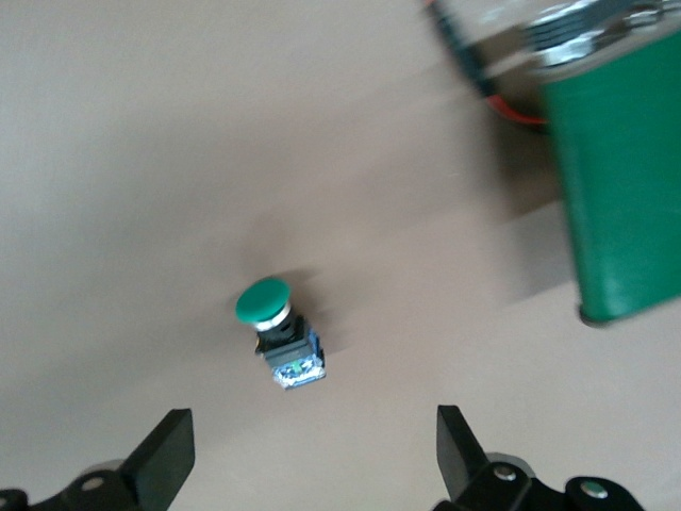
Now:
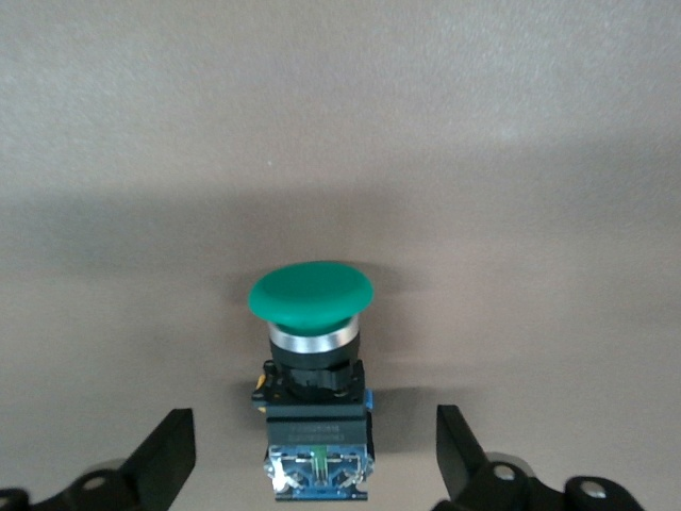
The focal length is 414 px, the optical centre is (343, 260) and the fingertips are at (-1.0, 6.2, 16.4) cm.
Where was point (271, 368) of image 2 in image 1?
[259, 338]
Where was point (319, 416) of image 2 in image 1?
[287, 349]
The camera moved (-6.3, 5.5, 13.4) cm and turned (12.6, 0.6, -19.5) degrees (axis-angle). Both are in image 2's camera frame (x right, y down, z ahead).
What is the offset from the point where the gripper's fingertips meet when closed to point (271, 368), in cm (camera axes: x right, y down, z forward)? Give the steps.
In image 1: (259, 338)
Lens distortion: small
With the camera's turn undone = (259, 338) rotated by (-12.6, -0.6, 19.5) degrees = (211, 400)
Shift in x = 211 − 271 = -60 px
Pixels from centre = 211 − 343 = -132 px
Depth = (focal length × move right − pixels from centre × move ahead) / shift = (414 × (-6.3) − (-132) × 13.4) / (-60) = (-2608.2 − (-1768.8)) / (-60) = -839.4 / (-60) = 14.0 cm
Right of the camera = (x − centre x) × depth / focal length = (271 − 343) × 14.0 / 414 = -2.4 cm
Down from the camera = (y − centre y) × depth / focal length = (368 − 260) × 14.0 / 414 = 3.7 cm
From the fingertips = (right, down, depth) − fingertips = (-2.4, 3.7, 14.0) − (-1.0, 6.2, 16.4) = (-1.4, -2.5, -2.4) cm
Between the fingers? no
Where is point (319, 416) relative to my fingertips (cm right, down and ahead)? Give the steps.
In image 1: (287, 349)
Lens distortion: small
With the camera's turn undone = (287, 349) rotated by (-12.6, -0.6, 19.5) degrees = (234, 422)
Shift in x = 234 − 319 = -85 px
Pixels from centre = 234 − 343 = -109 px
Depth = (focal length × move right − pixels from centre × move ahead) / shift = (414 × (-6.3) − (-109) × 13.4) / (-85) = (-2608.2 − (-1460.6)) / (-85) = -1147.6 / (-85) = 13.5 cm
Right of the camera = (x − centre x) × depth / focal length = (319 − 343) × 13.5 / 414 = -0.8 cm
Down from the camera = (y − centre y) × depth / focal length = (416 − 260) × 13.5 / 414 = 5.1 cm
From the fingertips = (right, down, depth) − fingertips = (-0.8, 5.1, 13.5) − (-1.0, 6.2, 16.4) = (0.2, -1.1, -2.9) cm
Between the fingers? maybe
